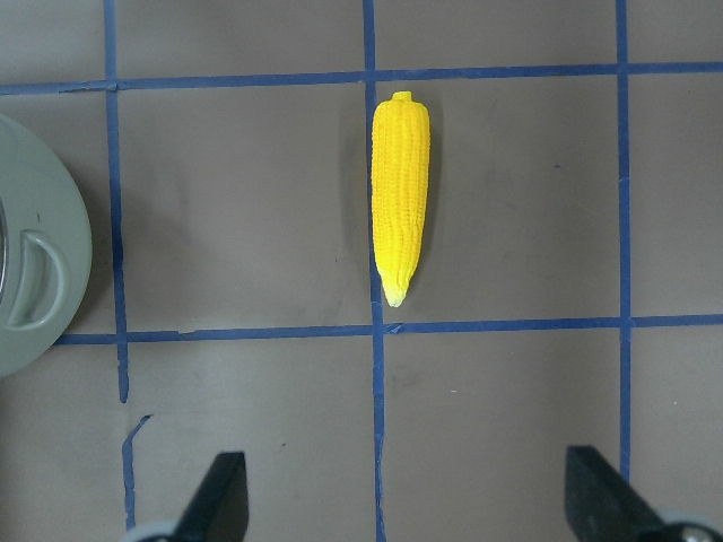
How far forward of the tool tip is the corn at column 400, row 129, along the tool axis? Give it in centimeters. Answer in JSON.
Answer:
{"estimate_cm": 30.1}
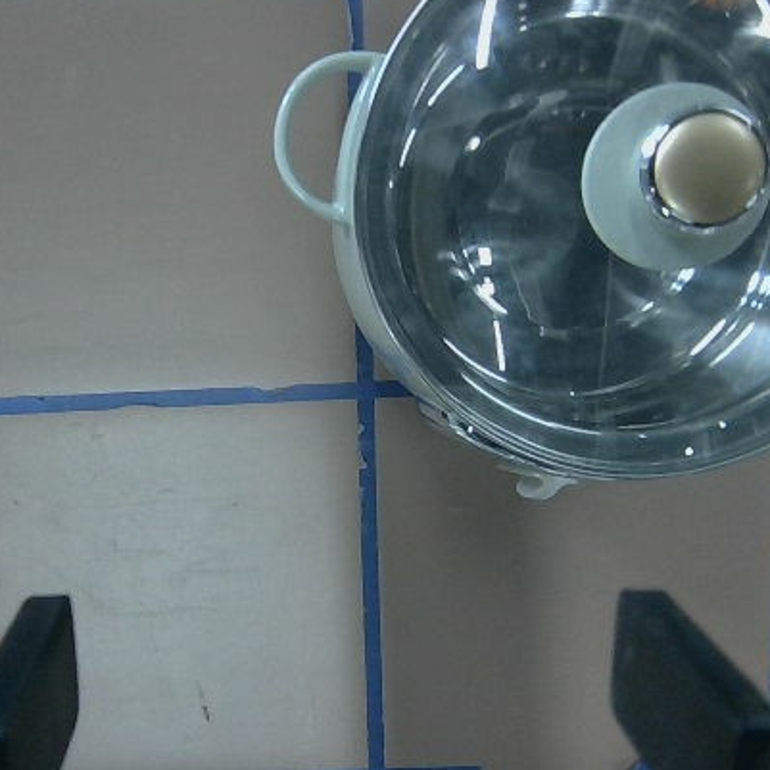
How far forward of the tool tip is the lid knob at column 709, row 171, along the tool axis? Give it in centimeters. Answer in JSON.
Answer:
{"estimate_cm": 16.3}
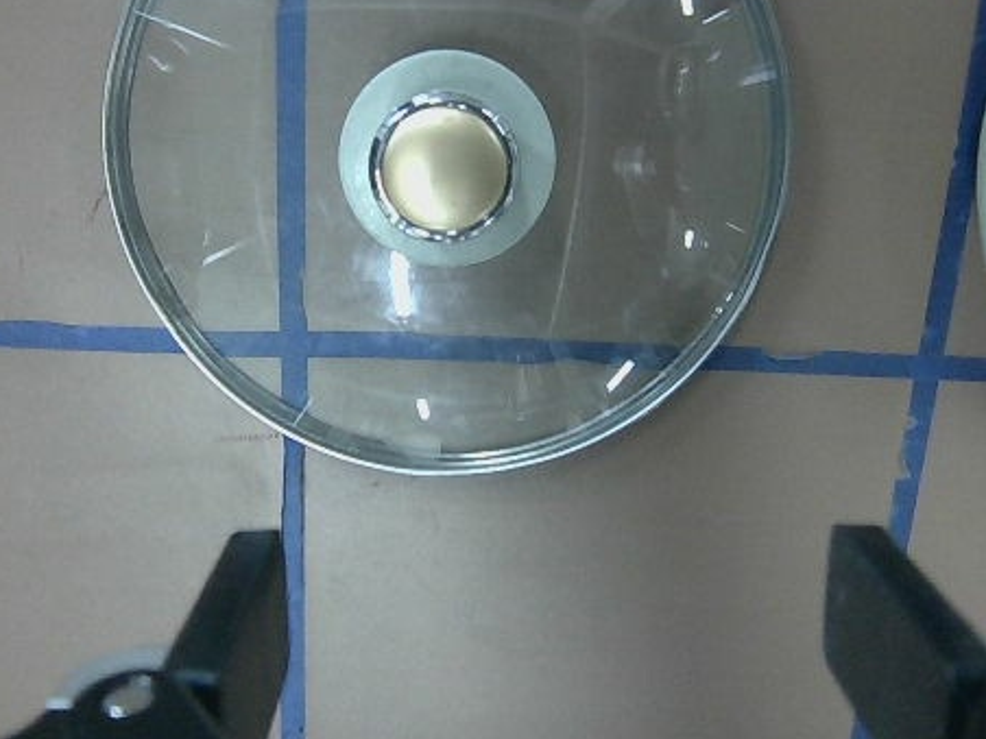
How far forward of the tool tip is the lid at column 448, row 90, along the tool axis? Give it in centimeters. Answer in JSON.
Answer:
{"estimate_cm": 16.3}
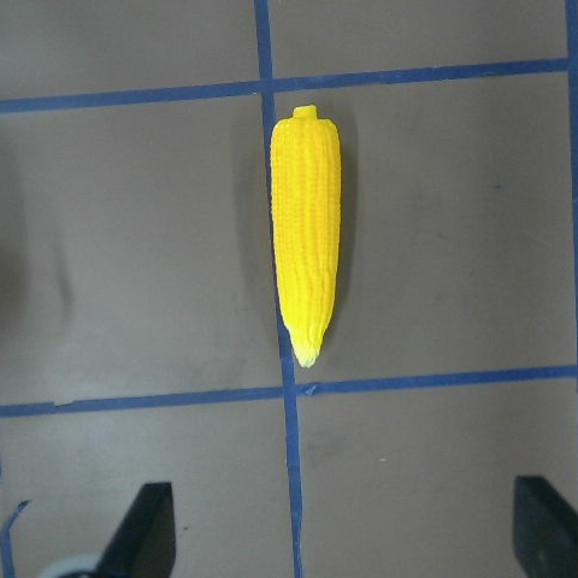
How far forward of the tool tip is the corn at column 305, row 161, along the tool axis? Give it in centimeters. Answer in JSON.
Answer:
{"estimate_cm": 23.9}
